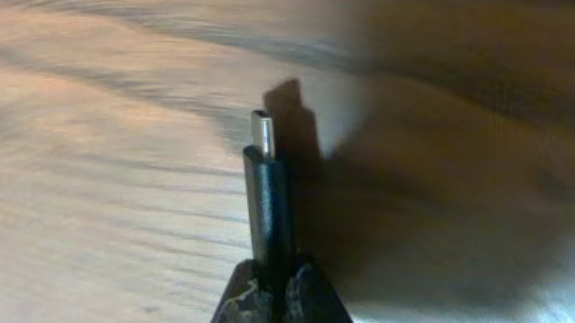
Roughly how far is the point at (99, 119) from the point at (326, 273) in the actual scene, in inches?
~2.3 in

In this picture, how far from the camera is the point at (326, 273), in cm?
Estimated at 9.6 cm.

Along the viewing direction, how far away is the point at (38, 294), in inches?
About 5.6 in.

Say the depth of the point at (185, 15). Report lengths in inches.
Approximately 3.4 in.

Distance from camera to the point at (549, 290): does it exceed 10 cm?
no

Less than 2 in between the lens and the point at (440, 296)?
no

